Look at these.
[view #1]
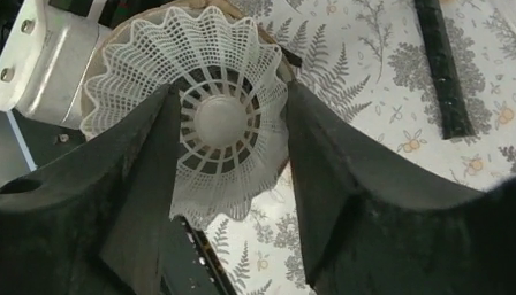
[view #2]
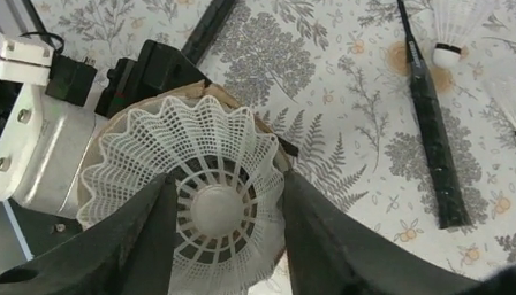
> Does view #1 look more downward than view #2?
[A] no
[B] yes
B
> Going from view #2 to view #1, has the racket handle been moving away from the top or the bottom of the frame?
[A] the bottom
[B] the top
A
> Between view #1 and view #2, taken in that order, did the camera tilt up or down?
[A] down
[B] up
B
